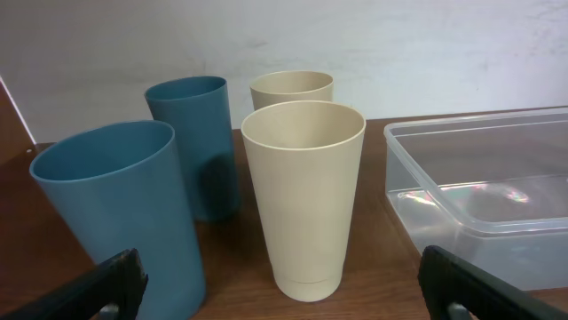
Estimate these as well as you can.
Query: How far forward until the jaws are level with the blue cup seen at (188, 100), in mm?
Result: 208 mm.
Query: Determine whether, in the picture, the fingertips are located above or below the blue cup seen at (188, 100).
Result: Below.
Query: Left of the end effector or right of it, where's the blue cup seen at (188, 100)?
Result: Left.
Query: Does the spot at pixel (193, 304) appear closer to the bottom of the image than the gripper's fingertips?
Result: Yes.
